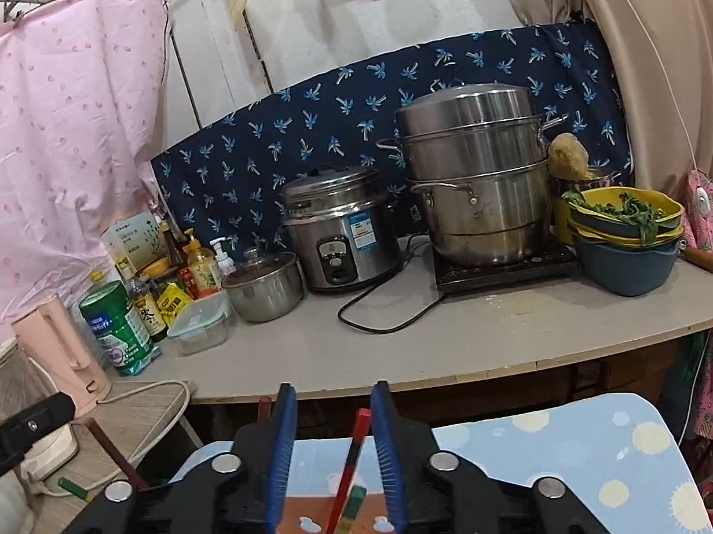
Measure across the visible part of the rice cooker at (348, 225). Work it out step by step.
Physical size ≈ 22.9 cm
Edges: (293, 246), (390, 210)
Size in the image = √((390 − 293)² + (246 − 210)²) = 103 px
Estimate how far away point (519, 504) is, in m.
0.063
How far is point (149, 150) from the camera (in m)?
1.033
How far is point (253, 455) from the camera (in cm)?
8.1
